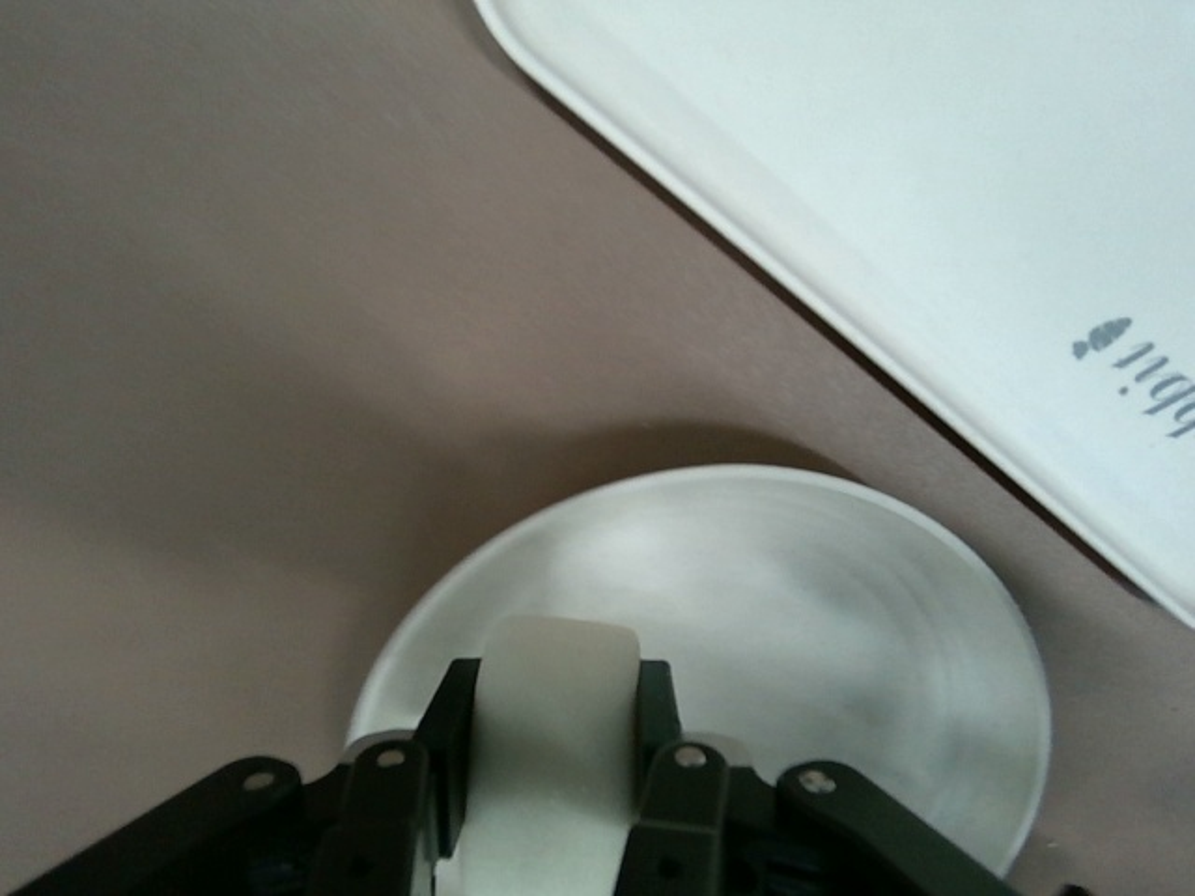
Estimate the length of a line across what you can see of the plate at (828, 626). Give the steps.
Physical span: about 17.8 cm
Opposite edges: (445, 577), (1046, 701)
Span in the image = sqrt((1046 - 445)^2 + (701 - 577)^2) = 614 px
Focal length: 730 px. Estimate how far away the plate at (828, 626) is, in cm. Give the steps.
Depth = focal length * physical span / span in the image = 730 * 17.8 / 614 = 21.2 cm
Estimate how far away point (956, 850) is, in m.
0.094
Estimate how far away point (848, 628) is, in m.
0.214
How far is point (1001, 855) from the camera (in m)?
0.225
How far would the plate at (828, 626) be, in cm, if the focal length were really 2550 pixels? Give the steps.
Depth = focal length * physical span / span in the image = 2550 * 17.8 / 614 = 73.9 cm
